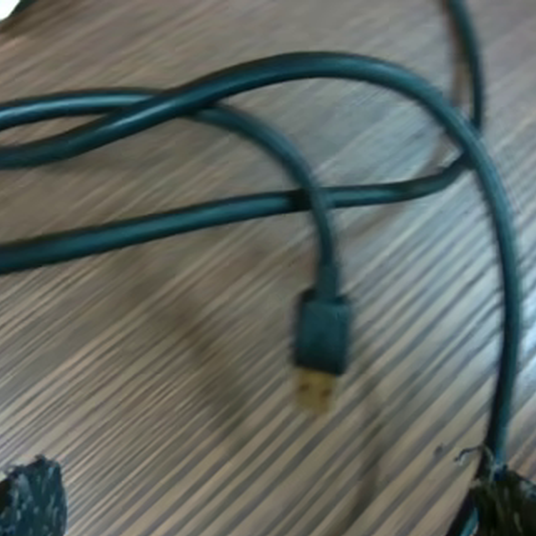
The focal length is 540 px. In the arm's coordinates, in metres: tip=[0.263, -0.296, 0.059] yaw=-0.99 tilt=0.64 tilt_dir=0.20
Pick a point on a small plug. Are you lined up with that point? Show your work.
Small plug: pixel (324, 316)
Where the gripper would land if lowered straight down: (218, 443)
Error right in the picture ≈ 0.032 m
Error up in the picture ≈ 0.039 m
Picture right, in the arm's axes = (cos(yaw), sin(yaw)) = (cos(-0.99), sin(-0.99)) = (0.549, -0.836)
Picture up, in the arm's axes = (-sin(yaw), cos(yaw)) = (0.836, 0.549)
Move = error right * picture right + error up * picture up = 0.032 * (0.549, -0.836) + 0.039 * (0.836, 0.549) = (0.050, -0.005) m
New position = tip + move = (0.263, -0.296) + (0.050, -0.005) = (0.313, -0.301) m
Distance to move = sqrt(0.050^2 + (-0.005)^2) = 0.050 m
Lined up (within 0.02 m)? 0.050 >= 0.02, so no
